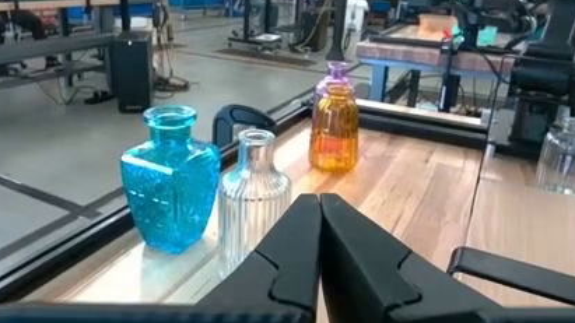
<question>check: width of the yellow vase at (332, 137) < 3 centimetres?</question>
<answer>nope</answer>
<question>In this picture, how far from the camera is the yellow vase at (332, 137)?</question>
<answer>approx. 60 centimetres</answer>
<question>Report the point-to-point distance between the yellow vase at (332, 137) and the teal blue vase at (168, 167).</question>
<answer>approx. 27 centimetres</answer>
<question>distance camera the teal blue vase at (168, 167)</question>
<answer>approx. 38 centimetres</answer>
